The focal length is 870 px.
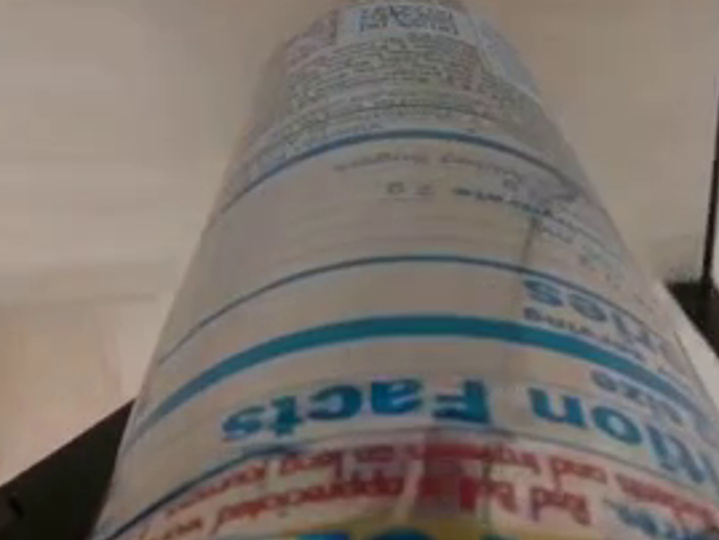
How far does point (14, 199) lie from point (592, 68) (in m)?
0.129

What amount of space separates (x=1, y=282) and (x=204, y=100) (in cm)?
6.8

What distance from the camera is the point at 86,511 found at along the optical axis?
0.070m

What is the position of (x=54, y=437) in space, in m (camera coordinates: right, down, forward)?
(-0.098, 0.054, 0.274)

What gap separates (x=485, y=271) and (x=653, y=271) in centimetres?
13.4

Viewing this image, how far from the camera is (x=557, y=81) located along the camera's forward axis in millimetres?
179

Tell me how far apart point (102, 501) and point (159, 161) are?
0.127m

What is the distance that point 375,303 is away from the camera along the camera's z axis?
0.070 metres

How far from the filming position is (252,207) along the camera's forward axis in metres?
0.092

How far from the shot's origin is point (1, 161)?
189 millimetres

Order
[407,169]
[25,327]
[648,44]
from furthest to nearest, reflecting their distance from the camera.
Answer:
[25,327]
[648,44]
[407,169]

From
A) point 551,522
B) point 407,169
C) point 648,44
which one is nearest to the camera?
point 551,522

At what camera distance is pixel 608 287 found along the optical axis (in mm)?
80

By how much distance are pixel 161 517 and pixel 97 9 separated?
0.466ft

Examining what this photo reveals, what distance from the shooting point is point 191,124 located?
184mm

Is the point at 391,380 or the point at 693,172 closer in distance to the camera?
the point at 391,380

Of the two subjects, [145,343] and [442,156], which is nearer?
[442,156]

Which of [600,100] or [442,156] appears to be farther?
[600,100]

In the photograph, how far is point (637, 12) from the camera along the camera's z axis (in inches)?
6.81

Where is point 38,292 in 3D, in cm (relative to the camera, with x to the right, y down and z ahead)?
(-7.6, 0.5, 20.3)

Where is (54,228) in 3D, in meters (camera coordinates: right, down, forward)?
(-0.070, -0.010, 0.195)

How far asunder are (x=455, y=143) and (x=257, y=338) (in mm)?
36

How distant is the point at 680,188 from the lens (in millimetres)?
187
